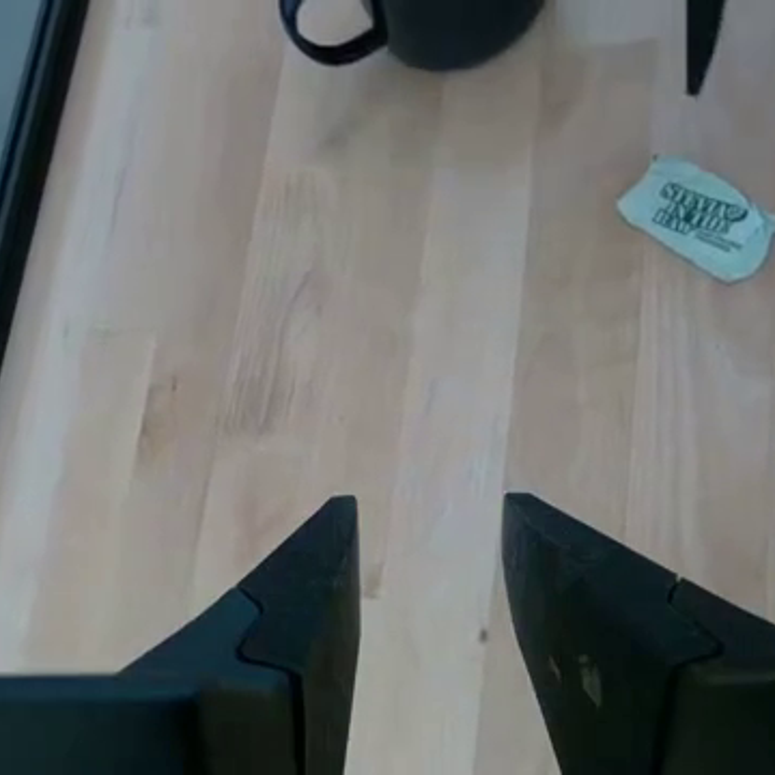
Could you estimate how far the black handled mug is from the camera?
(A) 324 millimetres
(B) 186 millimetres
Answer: (A)
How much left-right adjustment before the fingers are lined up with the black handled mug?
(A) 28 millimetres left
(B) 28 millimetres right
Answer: (B)
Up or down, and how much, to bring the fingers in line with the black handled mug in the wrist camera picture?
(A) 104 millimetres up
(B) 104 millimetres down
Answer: (A)
